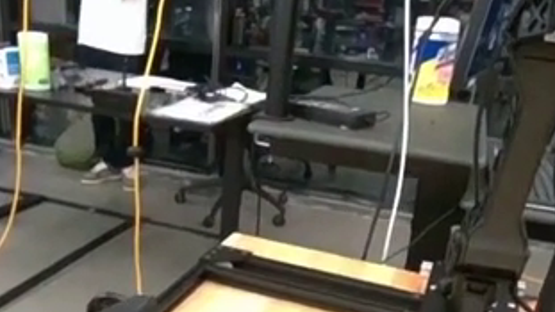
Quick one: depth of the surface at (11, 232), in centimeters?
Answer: 296
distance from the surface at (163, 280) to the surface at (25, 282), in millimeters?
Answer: 590
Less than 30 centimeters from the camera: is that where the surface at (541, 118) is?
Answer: no
